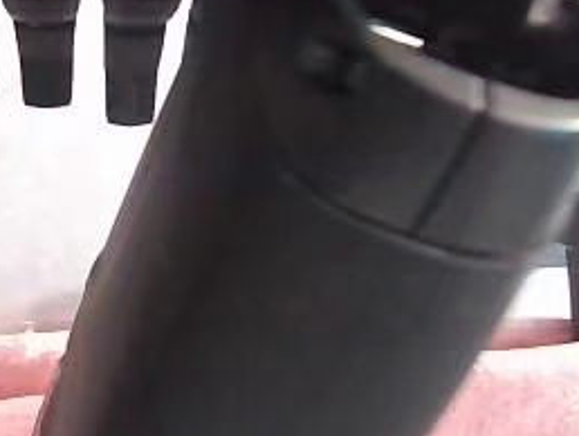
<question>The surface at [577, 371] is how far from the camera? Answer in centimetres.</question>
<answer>28.6 centimetres.</answer>
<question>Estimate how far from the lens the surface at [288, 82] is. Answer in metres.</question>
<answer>0.056 metres.</answer>
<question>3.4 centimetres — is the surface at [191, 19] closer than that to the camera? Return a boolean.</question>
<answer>False</answer>
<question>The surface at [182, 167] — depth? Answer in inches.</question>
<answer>2.6 inches.</answer>
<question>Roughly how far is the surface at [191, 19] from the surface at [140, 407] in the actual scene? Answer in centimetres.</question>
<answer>4.2 centimetres.</answer>
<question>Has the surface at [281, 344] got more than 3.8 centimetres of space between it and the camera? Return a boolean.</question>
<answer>True</answer>
